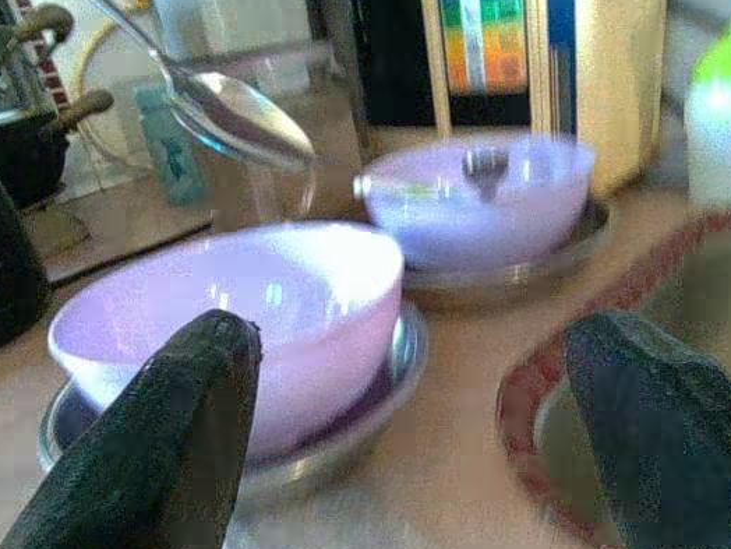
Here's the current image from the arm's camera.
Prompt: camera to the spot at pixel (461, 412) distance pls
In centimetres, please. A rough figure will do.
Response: 24 centimetres

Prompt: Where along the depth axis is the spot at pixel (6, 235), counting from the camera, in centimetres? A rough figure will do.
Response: 38 centimetres

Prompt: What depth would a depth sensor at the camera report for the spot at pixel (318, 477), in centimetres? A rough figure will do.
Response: 19 centimetres

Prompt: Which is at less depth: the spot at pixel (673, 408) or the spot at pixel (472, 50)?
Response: the spot at pixel (673, 408)

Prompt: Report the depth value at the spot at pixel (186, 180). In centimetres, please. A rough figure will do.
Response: 65 centimetres

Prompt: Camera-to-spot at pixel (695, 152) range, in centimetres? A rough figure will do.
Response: 39 centimetres

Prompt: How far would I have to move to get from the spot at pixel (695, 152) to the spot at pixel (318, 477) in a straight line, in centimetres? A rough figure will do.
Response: 35 centimetres

